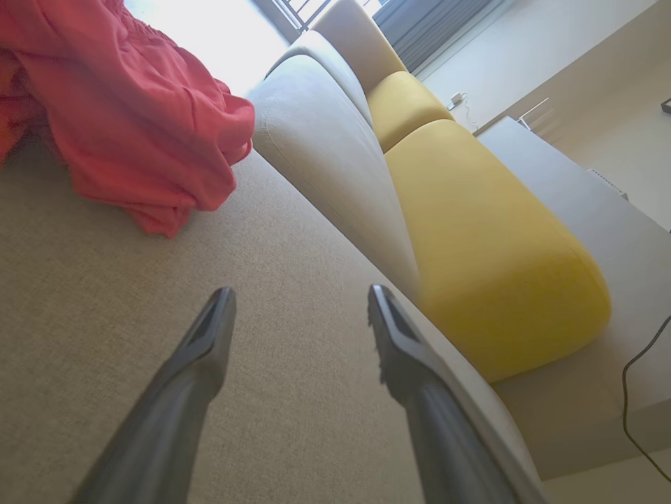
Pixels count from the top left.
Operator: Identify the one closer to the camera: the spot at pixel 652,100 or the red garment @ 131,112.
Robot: red garment @ 131,112
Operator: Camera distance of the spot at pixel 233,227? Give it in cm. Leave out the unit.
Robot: 28.9
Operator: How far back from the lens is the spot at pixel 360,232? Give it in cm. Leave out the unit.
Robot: 73.5
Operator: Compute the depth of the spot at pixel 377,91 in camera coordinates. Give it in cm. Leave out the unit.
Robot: 253.3
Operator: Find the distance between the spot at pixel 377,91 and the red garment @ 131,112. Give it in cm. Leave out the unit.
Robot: 264.1
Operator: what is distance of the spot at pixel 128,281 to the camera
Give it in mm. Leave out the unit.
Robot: 185
